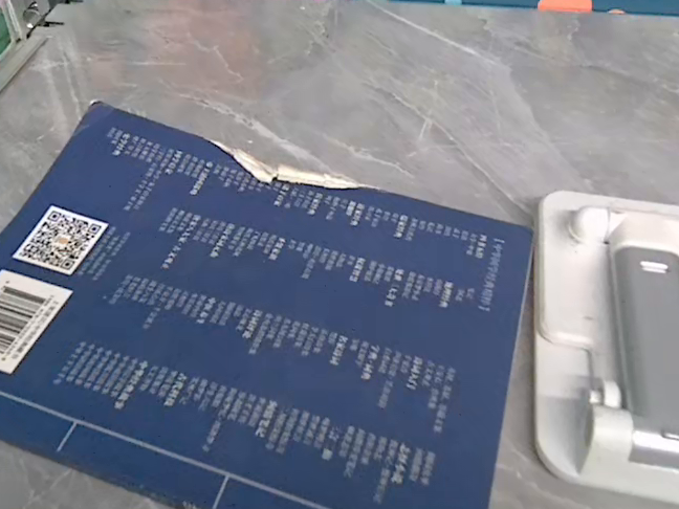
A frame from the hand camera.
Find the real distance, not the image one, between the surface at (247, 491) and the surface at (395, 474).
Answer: 4.0cm
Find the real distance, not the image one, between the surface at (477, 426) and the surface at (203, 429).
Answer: 7.9cm
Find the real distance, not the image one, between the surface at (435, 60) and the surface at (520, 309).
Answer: 17.1cm
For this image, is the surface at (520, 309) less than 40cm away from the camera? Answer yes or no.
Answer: yes
